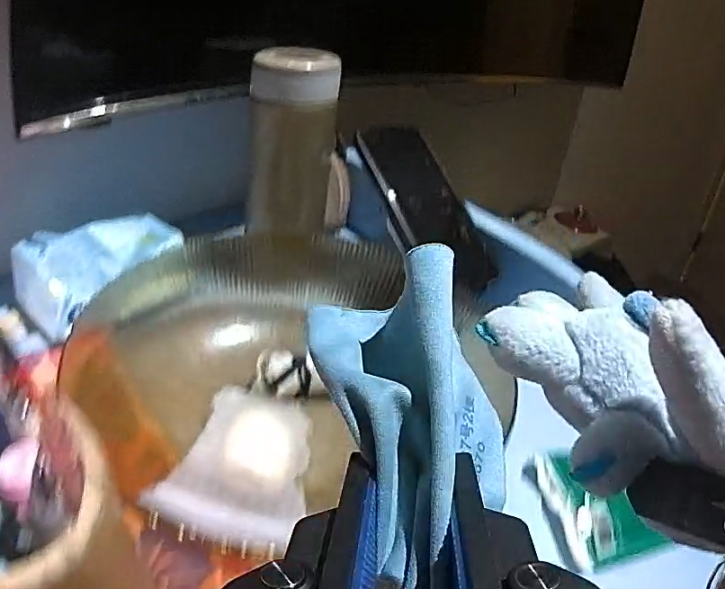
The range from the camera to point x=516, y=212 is 43 inches.
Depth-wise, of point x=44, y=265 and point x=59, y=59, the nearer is point x=59, y=59.
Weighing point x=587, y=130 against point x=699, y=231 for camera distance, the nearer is point x=587, y=130.
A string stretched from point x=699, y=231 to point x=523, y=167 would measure 65 inches.
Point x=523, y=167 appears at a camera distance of 40 inches.
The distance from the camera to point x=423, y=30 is 21 inches.
